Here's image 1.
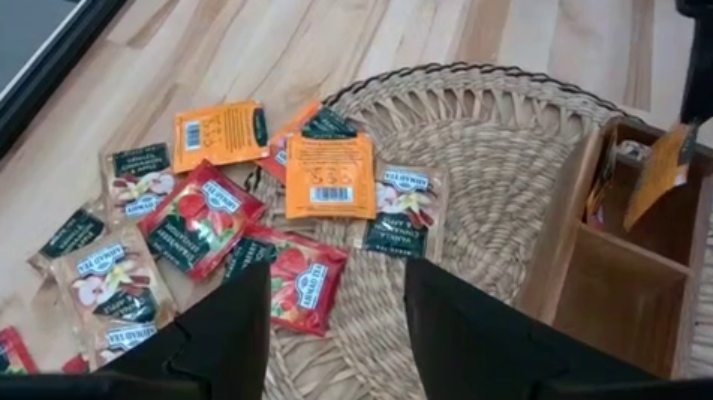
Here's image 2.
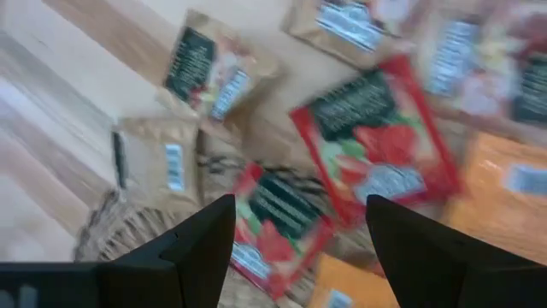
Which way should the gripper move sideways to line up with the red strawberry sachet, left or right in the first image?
left
